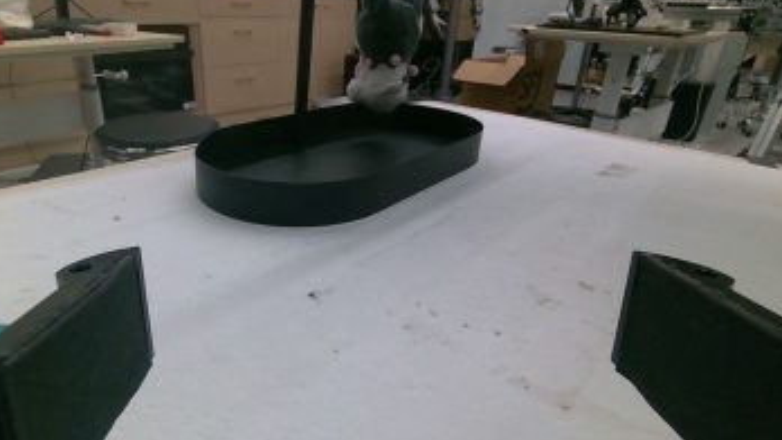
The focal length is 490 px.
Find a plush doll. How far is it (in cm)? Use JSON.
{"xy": [389, 14], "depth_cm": 44.5}
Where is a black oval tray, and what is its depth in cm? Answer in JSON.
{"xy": [313, 169], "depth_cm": 41.4}
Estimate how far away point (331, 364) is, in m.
0.20
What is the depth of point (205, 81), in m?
2.80
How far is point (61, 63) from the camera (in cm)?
201.7
